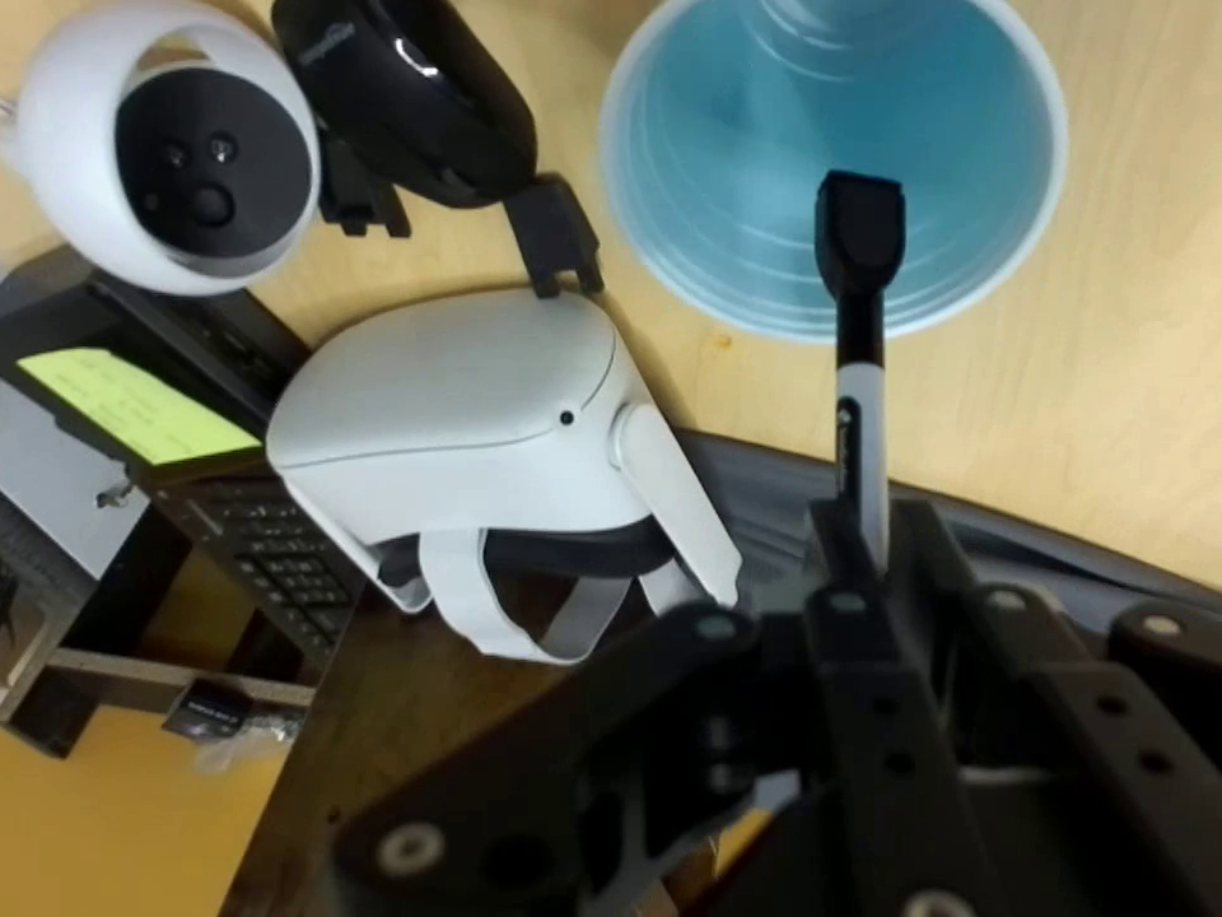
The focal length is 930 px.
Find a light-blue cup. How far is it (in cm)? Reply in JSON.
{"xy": [768, 91], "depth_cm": 25.5}
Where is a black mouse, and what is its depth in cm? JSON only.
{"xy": [411, 91], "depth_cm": 29.1}
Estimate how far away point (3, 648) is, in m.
1.128
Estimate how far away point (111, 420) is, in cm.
42.9
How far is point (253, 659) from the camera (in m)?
1.482
